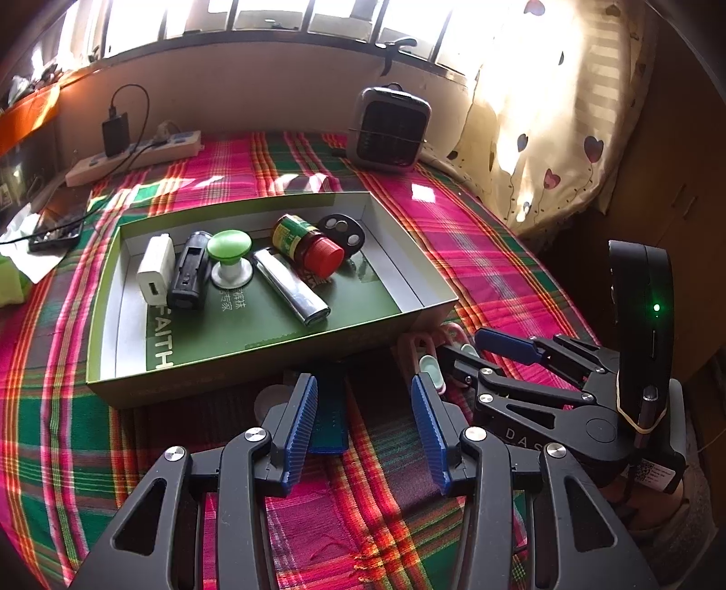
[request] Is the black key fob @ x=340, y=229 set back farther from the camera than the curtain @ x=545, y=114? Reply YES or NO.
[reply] NO
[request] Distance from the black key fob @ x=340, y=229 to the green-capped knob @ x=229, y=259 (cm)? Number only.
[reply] 10
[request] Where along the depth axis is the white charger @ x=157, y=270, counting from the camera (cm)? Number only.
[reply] 15
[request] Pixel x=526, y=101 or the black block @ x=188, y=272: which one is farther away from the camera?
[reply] pixel x=526, y=101
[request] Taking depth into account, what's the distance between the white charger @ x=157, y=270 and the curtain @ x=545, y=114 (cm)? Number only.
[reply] 72
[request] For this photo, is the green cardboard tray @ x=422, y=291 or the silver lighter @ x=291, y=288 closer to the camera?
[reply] silver lighter
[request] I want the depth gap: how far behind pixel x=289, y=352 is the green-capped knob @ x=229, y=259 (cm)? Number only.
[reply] 3
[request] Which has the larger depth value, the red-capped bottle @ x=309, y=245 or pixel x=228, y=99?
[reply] pixel x=228, y=99
